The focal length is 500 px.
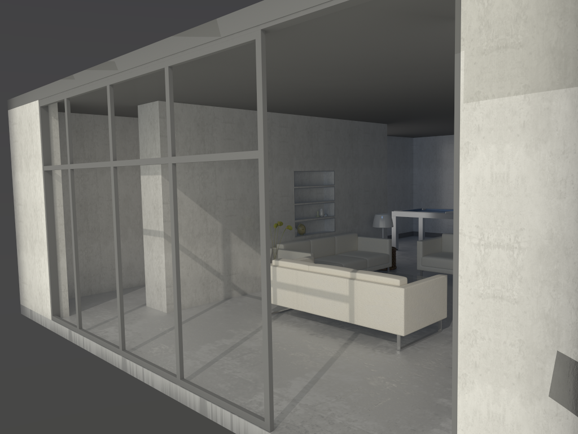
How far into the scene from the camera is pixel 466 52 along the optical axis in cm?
207

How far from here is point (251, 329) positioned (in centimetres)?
528

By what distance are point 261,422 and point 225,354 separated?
4.65ft

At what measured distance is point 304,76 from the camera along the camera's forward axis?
14.9ft

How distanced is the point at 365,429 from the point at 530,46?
241 centimetres

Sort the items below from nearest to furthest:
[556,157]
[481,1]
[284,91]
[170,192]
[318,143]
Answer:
[556,157] → [481,1] → [170,192] → [284,91] → [318,143]

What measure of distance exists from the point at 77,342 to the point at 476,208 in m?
4.60

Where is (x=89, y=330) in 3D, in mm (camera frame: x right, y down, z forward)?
(-2139, 1213, 5365)

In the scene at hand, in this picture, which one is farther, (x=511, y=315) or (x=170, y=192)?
(x=170, y=192)

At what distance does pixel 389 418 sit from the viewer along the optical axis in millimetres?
3310

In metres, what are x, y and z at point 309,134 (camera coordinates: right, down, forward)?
(0.30, -1.26, 7.61)

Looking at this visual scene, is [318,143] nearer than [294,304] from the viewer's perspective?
No

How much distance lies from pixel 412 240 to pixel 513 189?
1027 cm

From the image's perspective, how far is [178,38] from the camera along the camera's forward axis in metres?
3.55

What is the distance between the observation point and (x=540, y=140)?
1896 mm

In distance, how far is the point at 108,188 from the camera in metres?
7.12

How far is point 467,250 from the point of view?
213 cm

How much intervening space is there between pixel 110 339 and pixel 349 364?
2432mm

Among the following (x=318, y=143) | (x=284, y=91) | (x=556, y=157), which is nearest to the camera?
(x=556, y=157)

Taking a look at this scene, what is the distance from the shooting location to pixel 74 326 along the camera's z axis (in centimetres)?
532

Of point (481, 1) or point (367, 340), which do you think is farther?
point (367, 340)

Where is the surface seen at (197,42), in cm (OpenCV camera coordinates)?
(-62, -118, 339)

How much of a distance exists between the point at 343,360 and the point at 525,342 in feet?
8.28
